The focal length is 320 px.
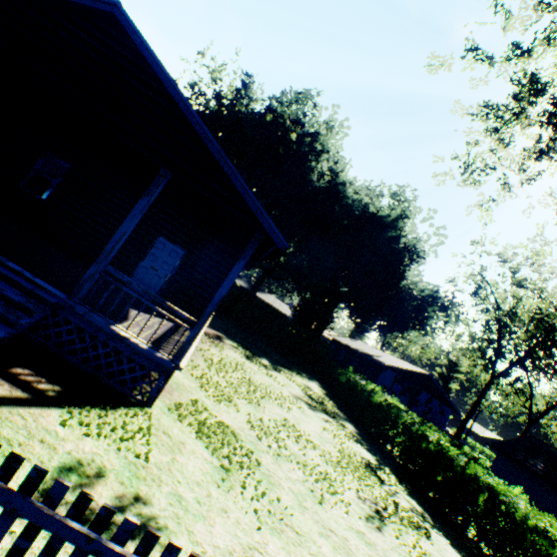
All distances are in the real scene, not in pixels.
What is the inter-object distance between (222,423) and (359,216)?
38238 millimetres

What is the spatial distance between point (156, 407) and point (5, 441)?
10.6 ft

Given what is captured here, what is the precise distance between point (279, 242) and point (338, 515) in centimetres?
650

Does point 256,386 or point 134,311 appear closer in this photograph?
point 134,311

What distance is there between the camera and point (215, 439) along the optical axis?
744 cm

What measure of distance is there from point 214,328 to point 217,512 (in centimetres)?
1586

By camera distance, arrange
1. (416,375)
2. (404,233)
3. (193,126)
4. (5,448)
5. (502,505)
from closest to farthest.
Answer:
(5,448) < (193,126) < (502,505) < (416,375) < (404,233)

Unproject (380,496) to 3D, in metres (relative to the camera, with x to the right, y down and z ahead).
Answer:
(3.24, 6.86, 10.52)

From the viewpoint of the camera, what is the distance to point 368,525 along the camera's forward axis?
8.23 metres

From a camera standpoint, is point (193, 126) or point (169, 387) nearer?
point (193, 126)

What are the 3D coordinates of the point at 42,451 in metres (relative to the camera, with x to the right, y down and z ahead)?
(-3.11, 2.26, 4.31)

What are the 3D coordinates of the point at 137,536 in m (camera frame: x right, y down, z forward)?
(-1.72, 3.13, 4.05)

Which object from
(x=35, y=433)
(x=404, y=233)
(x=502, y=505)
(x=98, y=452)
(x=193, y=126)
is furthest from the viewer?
(x=404, y=233)

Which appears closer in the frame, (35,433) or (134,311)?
(35,433)

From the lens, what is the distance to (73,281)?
8.22m

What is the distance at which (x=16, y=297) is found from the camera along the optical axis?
235 inches

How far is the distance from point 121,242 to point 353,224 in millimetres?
38677

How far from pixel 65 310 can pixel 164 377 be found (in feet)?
8.21

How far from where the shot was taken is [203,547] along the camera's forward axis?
14.8ft

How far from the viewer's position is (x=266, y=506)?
6287 mm

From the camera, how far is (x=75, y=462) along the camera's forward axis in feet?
14.7

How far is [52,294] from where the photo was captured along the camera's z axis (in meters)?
6.49

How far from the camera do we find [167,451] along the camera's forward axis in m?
5.96
